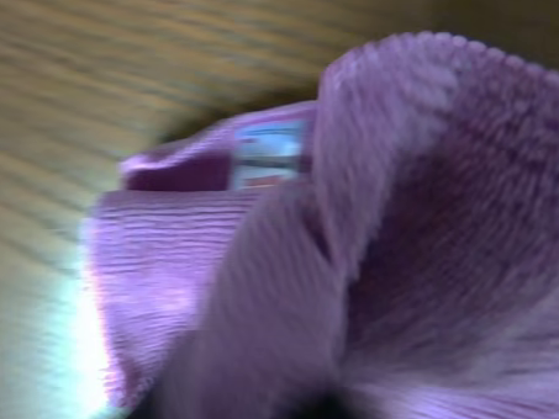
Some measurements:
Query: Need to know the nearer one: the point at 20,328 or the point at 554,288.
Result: The point at 554,288 is closer.
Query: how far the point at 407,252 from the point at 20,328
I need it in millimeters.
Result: 154 mm
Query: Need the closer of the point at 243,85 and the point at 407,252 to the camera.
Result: I'd say the point at 407,252.
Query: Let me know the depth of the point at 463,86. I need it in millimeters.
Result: Depth: 127 mm.
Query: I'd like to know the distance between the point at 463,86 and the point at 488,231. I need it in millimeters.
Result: roughly 44 mm
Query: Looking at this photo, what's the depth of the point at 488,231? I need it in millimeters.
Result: Somewhere near 119 mm.
